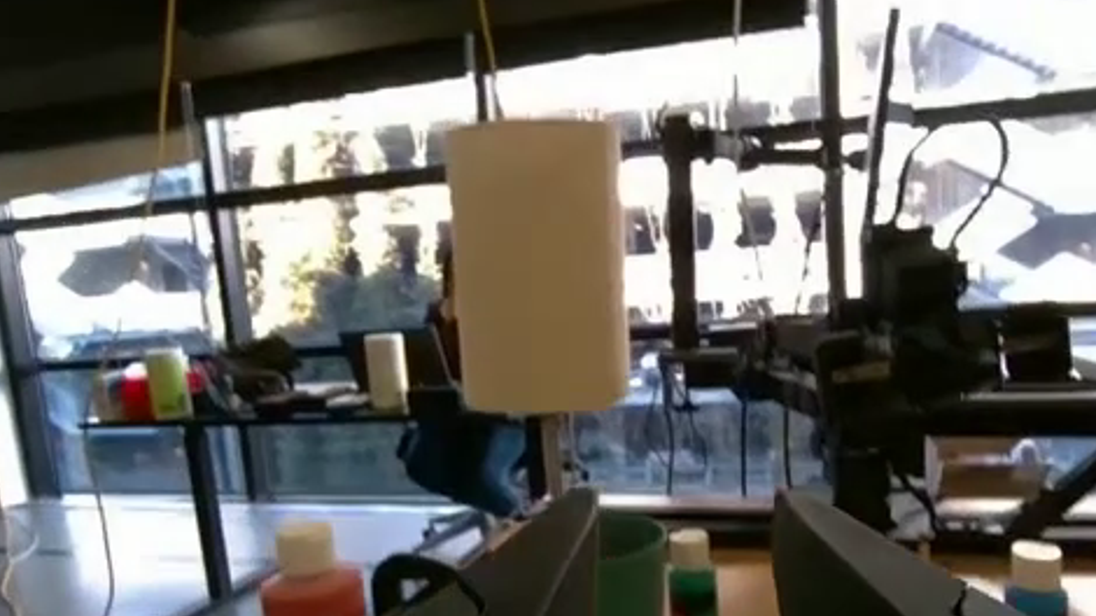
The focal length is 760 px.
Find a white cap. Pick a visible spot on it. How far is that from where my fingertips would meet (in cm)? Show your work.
Where the fingertips would meet: pixel (683, 522), depth ≈ 11.0 cm
White cap: pixel (304, 537), depth ≈ 37.8 cm
Ahead = object depth - fingertip depth = 37.8 - 11.0 = 26.8 cm
Right of the fingertips ≈ -16.5 cm
Down from the fingertips ≈ 5.5 cm
Straight-line distance = √(ahead² + right² + down²) = √(26.8² + (-16.5)² + 5.5²) = 31.9 cm
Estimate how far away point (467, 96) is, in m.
3.500
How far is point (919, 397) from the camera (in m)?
0.573
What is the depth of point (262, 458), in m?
4.054
